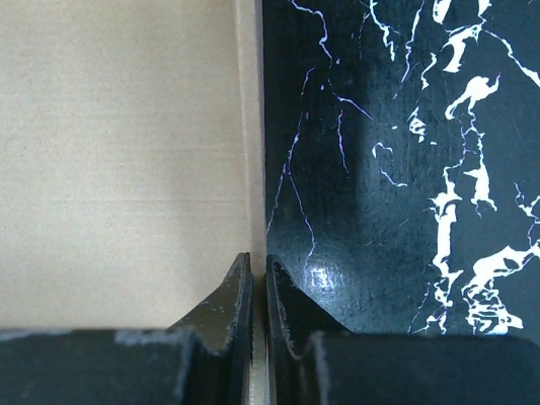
sensor-to-point (208, 269) distance ... 185 mm
sensor-to-point (81, 270) distance ... 189 mm
sensor-to-point (476, 135) distance ... 165 mm
sensor-to-point (24, 369) distance ... 31 mm
